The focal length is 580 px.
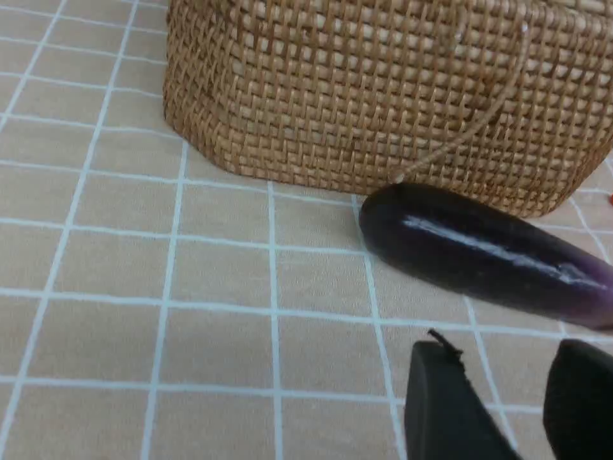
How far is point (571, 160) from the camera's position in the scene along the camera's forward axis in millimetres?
316

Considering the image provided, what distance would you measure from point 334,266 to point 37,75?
0.796ft

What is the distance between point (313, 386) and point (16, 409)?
123 mm

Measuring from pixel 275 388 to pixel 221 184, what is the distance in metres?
0.131

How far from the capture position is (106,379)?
0.241 meters

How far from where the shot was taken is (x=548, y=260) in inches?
11.39

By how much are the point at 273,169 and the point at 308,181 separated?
0.86 inches

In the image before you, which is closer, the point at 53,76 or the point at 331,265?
the point at 331,265

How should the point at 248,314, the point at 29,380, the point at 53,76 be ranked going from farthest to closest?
the point at 53,76 > the point at 248,314 > the point at 29,380

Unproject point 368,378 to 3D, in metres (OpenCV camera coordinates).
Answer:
(0.029, 0.069, 0.267)

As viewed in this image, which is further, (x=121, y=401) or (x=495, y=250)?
(x=495, y=250)

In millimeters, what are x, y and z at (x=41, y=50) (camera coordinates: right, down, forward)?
(-188, -127, 403)

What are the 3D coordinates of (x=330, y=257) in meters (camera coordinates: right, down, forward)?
(0.013, 0.015, 0.313)

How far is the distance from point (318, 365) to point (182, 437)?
0.069m

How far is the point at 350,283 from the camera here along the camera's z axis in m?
0.303

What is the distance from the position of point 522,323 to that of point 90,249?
22.6cm

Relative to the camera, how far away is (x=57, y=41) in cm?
41.4

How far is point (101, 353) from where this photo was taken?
9.84 inches

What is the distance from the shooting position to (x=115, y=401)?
0.770ft

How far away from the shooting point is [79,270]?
281 millimetres

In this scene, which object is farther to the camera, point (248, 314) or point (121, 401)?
point (248, 314)

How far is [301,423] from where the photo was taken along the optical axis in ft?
0.813

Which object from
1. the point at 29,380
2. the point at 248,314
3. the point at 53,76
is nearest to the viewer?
the point at 29,380
